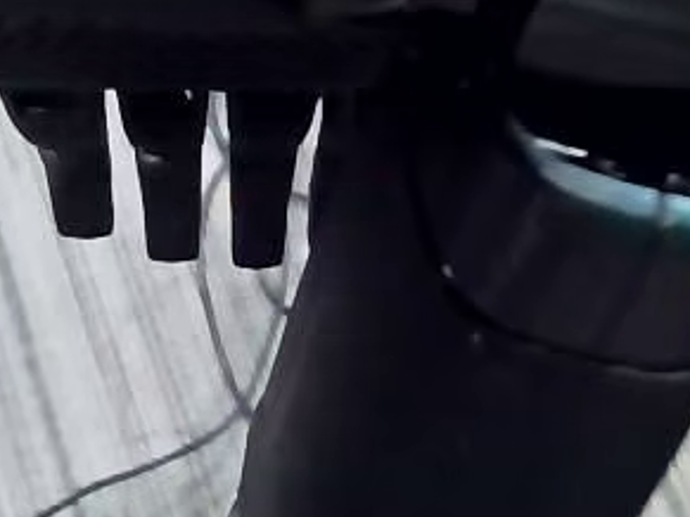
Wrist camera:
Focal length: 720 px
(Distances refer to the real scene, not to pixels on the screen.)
The point at [584, 404] and the point at [337, 157] sit about 3 cm from each other.
From the lens, the point at [584, 404] is about 6 cm away.
The point at [342, 119] appears at a camera distance of 7 cm.
The distance from the camera to the point at [337, 157] comes out to 7 cm.
As the crow flies, the point at [69, 473] to the point at [285, 487] is 59 cm.
